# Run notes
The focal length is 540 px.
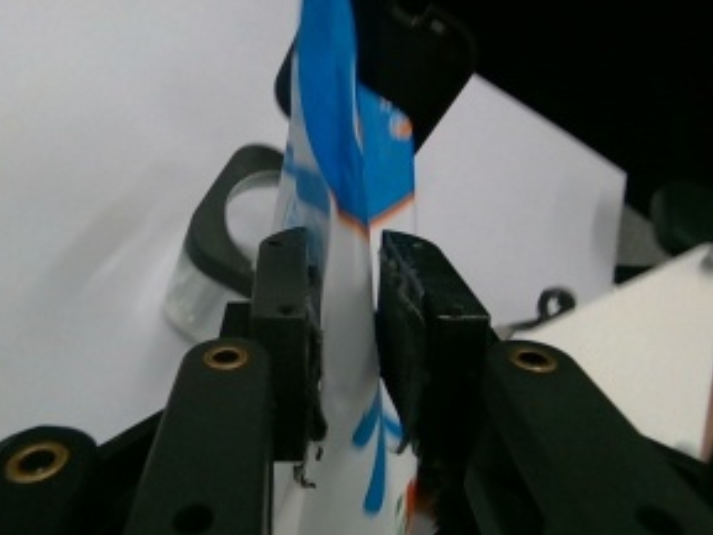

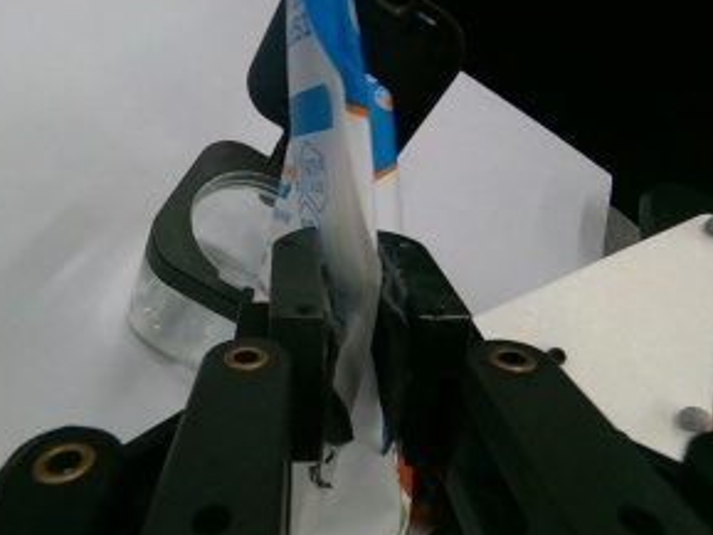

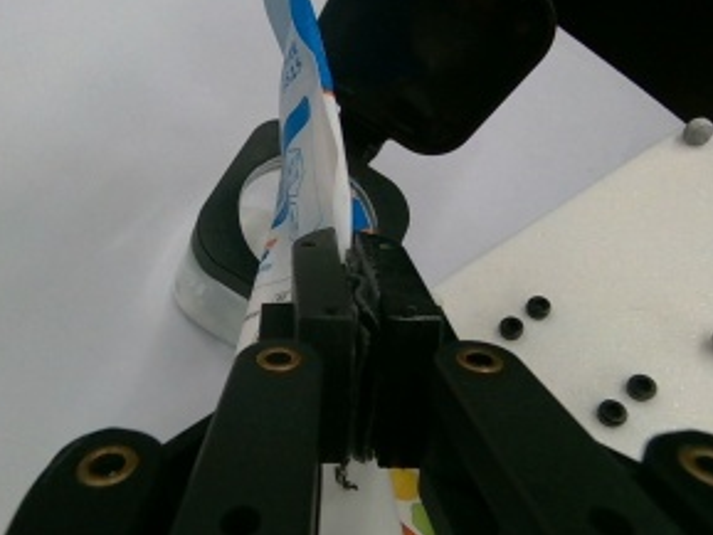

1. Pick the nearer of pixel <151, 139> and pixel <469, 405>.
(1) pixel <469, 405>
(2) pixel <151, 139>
1
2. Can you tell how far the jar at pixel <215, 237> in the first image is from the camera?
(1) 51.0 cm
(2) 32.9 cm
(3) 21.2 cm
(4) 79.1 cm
3
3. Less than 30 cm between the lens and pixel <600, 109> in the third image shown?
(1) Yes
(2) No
2
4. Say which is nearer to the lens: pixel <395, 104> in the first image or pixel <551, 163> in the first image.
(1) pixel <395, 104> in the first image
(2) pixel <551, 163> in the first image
1
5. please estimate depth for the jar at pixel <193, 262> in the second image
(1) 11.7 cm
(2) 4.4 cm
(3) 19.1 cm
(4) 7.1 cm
3
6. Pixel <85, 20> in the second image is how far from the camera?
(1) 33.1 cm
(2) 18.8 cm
1
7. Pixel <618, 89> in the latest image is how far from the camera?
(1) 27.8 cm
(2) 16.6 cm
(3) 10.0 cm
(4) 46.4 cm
4
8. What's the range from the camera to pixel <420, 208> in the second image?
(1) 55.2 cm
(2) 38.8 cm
2
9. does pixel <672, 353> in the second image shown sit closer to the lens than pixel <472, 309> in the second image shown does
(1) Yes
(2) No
1
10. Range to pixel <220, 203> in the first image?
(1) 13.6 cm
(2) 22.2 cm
2
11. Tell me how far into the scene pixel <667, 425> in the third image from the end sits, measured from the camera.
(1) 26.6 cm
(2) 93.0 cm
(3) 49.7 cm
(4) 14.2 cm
4
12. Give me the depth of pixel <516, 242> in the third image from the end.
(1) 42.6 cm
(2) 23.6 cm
1
